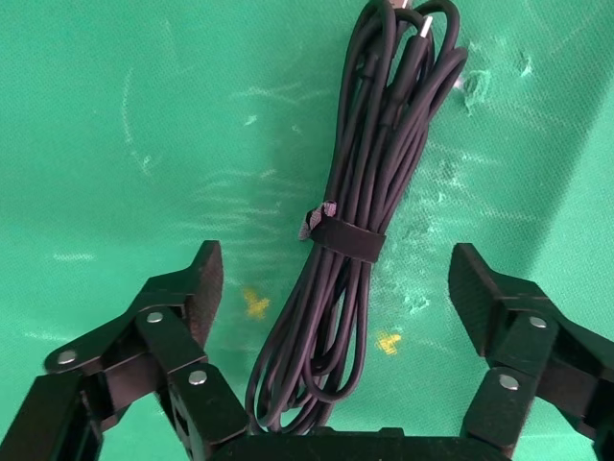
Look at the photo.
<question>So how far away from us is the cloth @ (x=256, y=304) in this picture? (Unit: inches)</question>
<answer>The depth is 7.5 in.</answer>
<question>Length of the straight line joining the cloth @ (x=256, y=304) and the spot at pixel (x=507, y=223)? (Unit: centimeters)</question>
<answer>Just about 11.5 cm.</answer>
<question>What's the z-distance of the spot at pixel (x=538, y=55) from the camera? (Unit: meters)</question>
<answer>It's about 0.161 m away.</answer>
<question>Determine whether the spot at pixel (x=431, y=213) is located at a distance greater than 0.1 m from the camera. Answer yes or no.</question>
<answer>yes</answer>
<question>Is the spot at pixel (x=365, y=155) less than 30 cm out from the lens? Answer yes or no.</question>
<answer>yes</answer>
